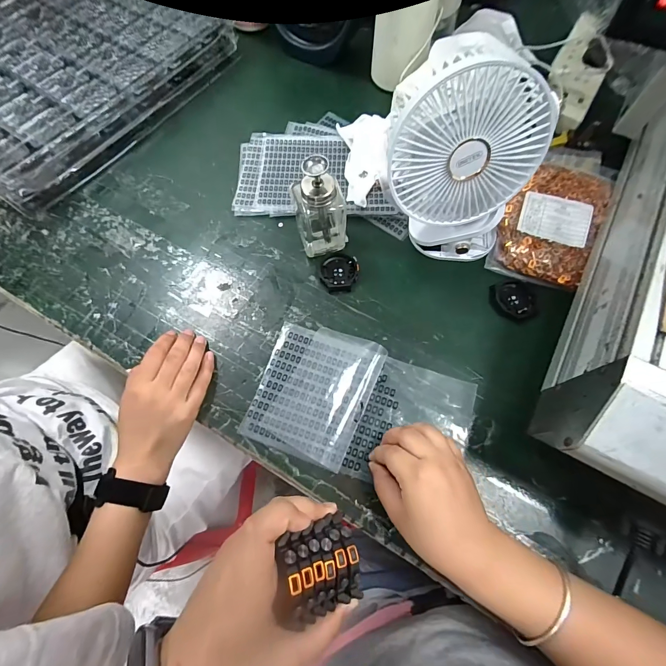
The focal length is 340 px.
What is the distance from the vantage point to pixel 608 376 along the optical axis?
0.248 meters

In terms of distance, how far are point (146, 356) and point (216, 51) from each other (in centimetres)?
52.2

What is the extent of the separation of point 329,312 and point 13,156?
45.0 cm

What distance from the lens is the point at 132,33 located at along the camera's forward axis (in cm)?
53.2

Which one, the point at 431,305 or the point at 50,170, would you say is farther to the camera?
the point at 50,170

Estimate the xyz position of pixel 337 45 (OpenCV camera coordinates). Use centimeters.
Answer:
(0.7, -47.6, 57.1)

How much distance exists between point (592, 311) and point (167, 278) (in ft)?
1.548

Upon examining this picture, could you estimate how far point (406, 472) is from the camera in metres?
0.286

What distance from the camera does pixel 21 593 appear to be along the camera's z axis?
1.031 feet

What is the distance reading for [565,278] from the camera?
415 millimetres

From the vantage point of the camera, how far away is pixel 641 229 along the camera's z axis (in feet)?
1.055

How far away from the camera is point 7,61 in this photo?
512mm

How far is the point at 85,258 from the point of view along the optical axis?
0.451m

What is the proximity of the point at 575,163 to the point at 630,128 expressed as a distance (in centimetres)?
7.2

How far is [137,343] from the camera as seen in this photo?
1.331ft

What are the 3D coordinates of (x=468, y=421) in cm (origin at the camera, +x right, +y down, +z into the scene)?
(14.3, 9.3, 36.4)

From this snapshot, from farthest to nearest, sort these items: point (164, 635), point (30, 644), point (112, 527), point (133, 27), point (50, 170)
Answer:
1. point (133, 27)
2. point (50, 170)
3. point (112, 527)
4. point (164, 635)
5. point (30, 644)

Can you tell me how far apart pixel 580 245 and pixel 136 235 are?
22.25 inches

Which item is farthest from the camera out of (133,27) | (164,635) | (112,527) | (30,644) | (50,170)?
(133,27)

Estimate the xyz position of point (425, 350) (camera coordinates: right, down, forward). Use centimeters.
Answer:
(10.6, 2.0, 39.7)

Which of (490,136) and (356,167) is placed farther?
(356,167)

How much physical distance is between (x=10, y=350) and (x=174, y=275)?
1.310 metres

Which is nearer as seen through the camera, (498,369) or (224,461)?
(498,369)
